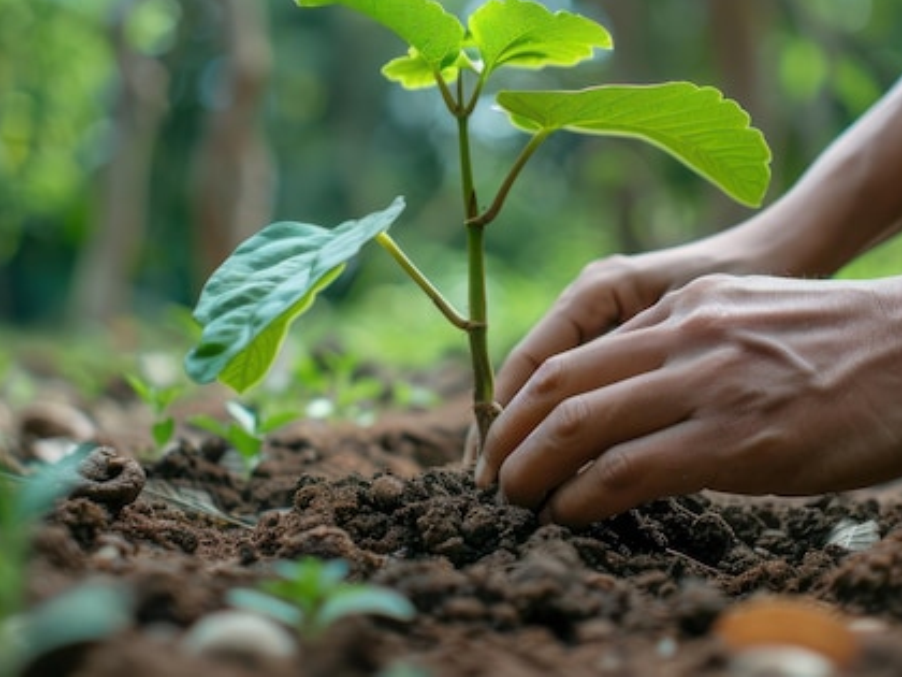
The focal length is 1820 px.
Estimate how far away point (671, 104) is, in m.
0.63
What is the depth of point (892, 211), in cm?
84.5
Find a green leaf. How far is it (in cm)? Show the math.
Position in the image: (660, 125)
Opposite edges: (499, 93), (769, 155)
Span in pixels = √((769 − 499)² + (155 − 93)²) = 277 px
Actual span ≈ 9.7 cm
Depth = focal length × actual span ÷ span in pixels = 1820 × 9.7 ÷ 277 = 63.7 cm
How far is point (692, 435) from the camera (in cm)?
59.0
